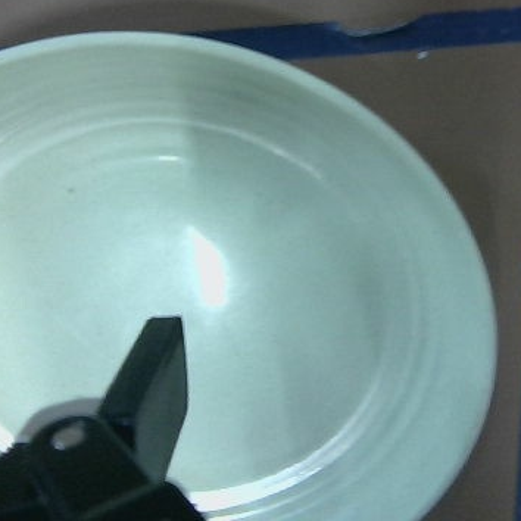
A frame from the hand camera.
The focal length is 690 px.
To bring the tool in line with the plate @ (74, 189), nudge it left.
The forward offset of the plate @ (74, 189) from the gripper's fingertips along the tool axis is 4cm.
